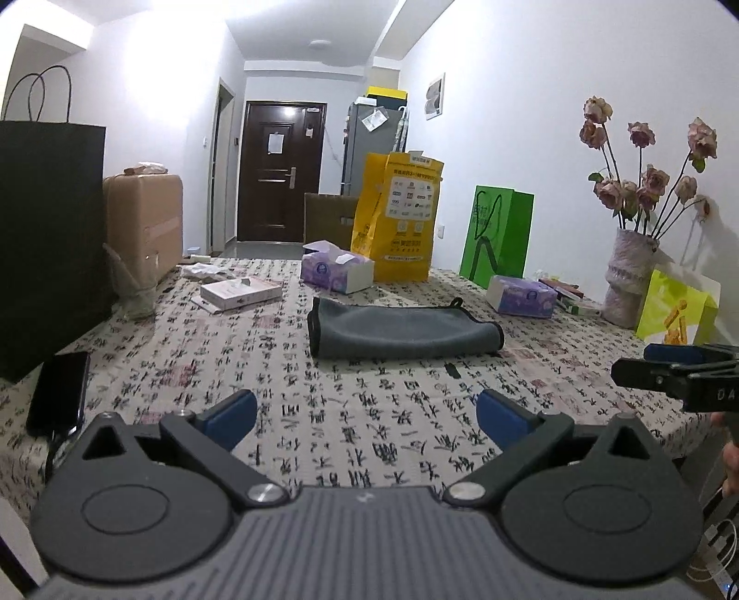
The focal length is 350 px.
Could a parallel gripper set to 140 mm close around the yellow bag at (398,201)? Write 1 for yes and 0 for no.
0
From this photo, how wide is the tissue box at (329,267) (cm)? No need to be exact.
9 cm
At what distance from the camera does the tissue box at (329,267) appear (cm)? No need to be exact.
70 cm
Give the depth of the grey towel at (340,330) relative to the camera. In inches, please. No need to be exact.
19 in
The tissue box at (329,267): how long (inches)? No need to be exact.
6 in
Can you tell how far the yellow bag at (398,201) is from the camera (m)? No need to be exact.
0.74 m
